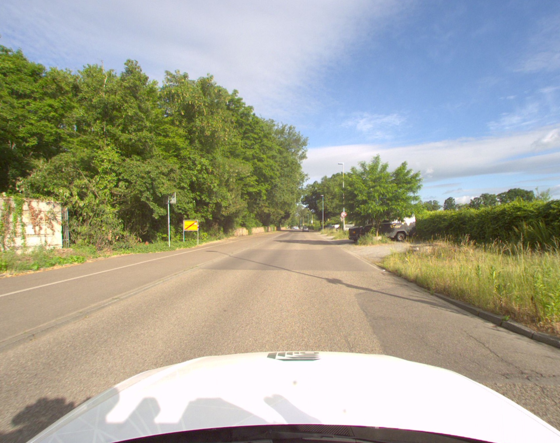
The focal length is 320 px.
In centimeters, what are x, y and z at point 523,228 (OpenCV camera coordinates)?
(1028, 28, 1310)

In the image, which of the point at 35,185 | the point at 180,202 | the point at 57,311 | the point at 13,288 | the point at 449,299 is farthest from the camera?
the point at 180,202

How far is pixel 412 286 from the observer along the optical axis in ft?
25.0

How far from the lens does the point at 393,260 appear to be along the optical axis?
12107 mm

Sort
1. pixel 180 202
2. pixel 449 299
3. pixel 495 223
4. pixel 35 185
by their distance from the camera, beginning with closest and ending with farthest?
pixel 449 299, pixel 495 223, pixel 35 185, pixel 180 202

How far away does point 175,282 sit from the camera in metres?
8.52

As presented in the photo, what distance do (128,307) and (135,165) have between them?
1145 centimetres

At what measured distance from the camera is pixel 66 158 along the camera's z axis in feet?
56.9

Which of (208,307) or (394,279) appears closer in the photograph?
(208,307)

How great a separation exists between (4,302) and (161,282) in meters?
3.01

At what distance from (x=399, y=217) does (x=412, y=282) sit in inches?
583

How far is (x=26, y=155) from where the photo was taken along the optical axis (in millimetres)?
27995

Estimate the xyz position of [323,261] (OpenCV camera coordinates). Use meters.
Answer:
(1.80, 1.63, 12.88)

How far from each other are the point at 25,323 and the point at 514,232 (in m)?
17.8

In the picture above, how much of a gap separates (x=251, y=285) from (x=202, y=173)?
1880cm

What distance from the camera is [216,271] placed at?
10357 millimetres

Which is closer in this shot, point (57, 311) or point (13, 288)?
point (57, 311)

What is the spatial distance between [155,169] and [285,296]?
13.6 m

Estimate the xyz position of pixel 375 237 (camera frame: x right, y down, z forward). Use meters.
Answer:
(7.05, 1.16, 23.06)

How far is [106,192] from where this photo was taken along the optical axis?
57.9 ft

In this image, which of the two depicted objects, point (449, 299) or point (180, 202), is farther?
point (180, 202)

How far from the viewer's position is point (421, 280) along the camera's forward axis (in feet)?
25.7

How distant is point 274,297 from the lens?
21.8 feet
